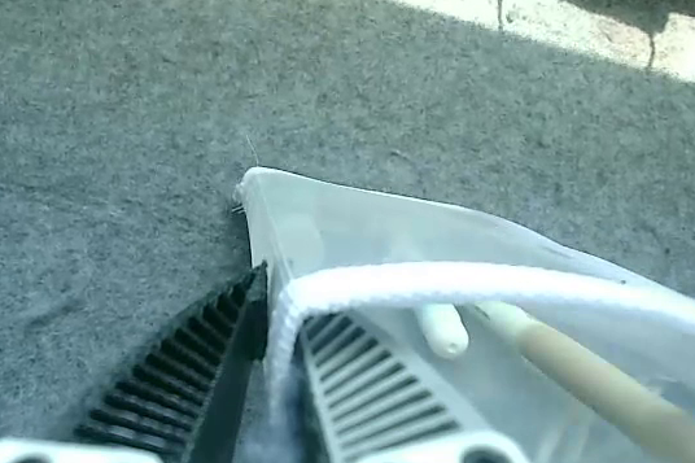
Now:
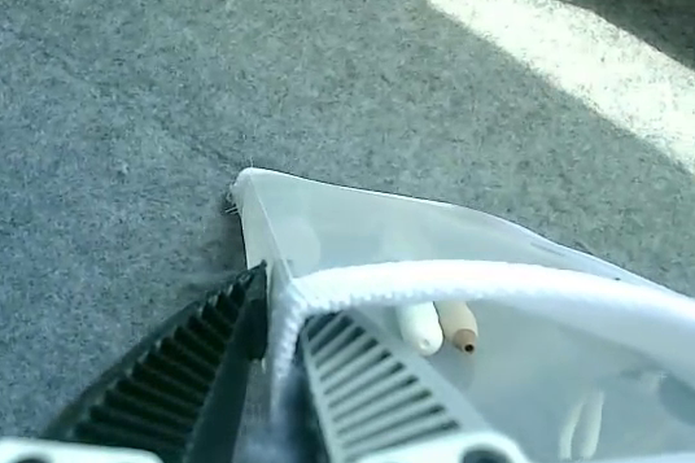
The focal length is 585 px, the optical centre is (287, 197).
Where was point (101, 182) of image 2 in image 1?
out of view
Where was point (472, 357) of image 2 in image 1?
hidden
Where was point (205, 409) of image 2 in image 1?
on the gripper
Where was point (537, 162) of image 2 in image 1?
[334, 92]
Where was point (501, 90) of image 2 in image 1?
[281, 35]
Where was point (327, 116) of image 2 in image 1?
[122, 113]
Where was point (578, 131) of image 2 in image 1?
[364, 51]
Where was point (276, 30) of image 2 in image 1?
[47, 46]
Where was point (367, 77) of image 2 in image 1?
[151, 63]
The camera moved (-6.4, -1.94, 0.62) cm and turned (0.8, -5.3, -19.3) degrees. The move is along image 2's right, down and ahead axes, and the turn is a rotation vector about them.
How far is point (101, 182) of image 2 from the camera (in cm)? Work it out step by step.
In image 1: out of view, so can't triangulate
Estimated depth ≈ 30.8 cm
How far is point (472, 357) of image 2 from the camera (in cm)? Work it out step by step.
In image 1: hidden, so can't triangulate
Estimated depth ≈ 27.9 cm
